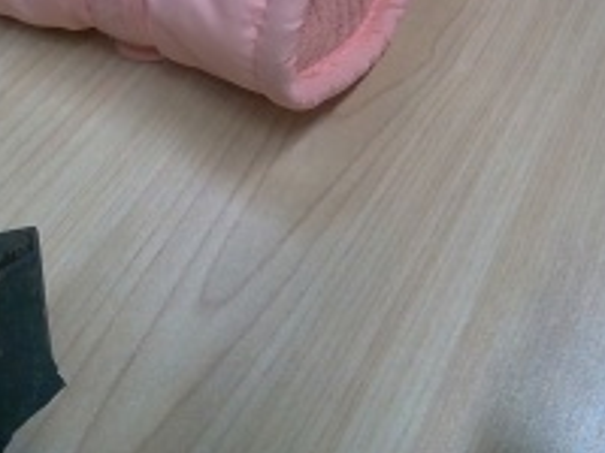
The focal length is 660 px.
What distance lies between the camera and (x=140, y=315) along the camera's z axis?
129mm

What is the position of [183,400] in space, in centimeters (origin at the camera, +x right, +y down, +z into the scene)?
(-2.2, 3.2, 11.9)

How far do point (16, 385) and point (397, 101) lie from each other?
0.113 meters

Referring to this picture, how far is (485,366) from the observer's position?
4.84 inches

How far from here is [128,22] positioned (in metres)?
0.157

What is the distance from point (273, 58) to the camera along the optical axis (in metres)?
0.137

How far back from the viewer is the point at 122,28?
161mm

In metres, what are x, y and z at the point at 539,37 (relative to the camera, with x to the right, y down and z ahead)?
(0.064, -0.051, 0.178)

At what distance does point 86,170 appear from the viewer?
0.151m

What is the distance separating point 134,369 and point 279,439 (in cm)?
3.1

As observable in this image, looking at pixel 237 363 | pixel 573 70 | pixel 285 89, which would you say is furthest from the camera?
pixel 573 70

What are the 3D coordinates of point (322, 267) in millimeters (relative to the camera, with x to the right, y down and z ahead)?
(4, 8, 136)

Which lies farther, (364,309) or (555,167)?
(555,167)

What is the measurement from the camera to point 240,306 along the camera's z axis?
0.130 metres

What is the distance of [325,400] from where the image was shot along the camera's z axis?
0.391ft

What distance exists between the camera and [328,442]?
0.115m

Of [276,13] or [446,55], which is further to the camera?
[446,55]

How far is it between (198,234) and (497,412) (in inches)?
2.73

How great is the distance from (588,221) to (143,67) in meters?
0.114

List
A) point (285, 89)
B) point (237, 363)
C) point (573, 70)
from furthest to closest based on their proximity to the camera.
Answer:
1. point (573, 70)
2. point (285, 89)
3. point (237, 363)

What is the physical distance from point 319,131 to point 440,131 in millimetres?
29

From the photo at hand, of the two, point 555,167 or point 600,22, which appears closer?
point 555,167

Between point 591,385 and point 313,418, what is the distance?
5.2 centimetres
